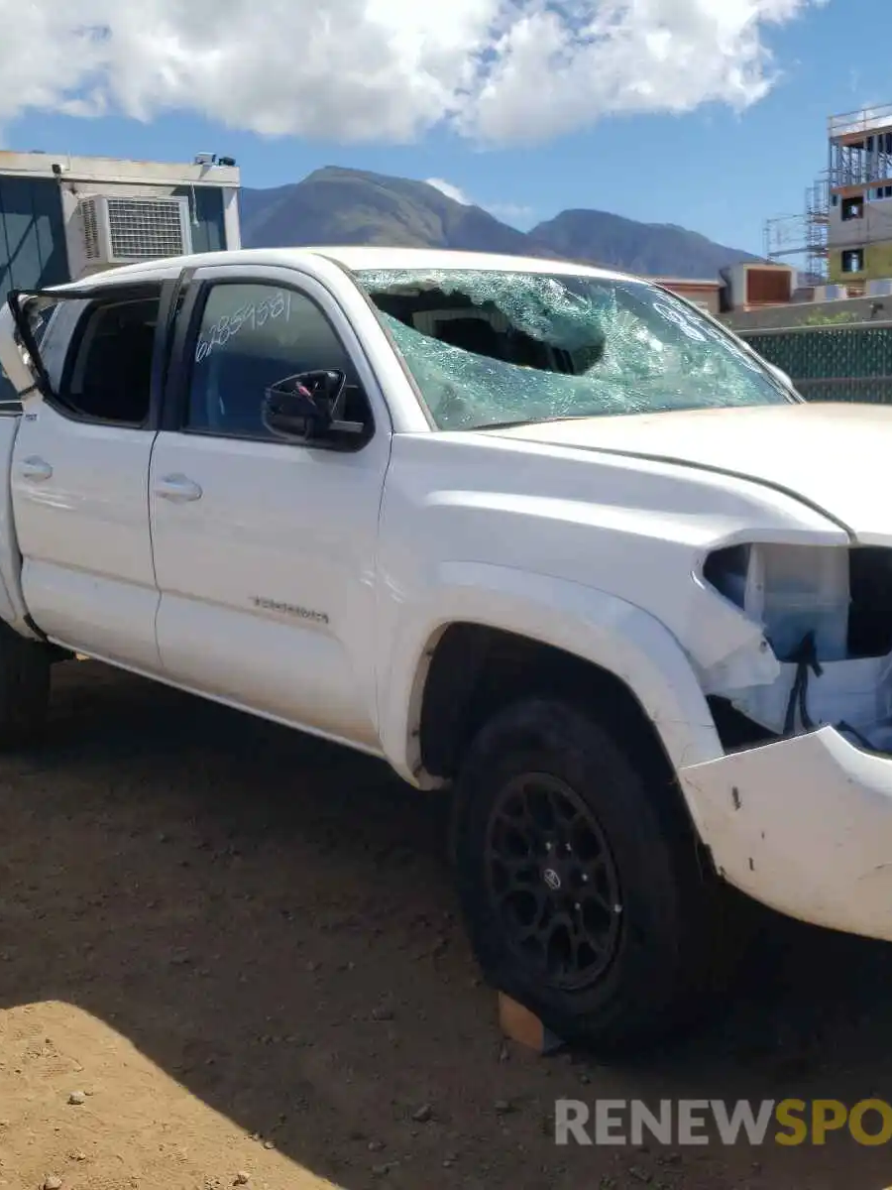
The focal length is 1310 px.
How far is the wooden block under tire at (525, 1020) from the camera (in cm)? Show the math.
Edges: (497, 997), (562, 1048)
Real size ≈ 20.9 cm
Size in pixels = √((562 - 497)² + (1048 - 997)²) = 83 px
Depth = focal length · real size / size in pixels = 1310 · 20.9 / 83 = 329.9 cm
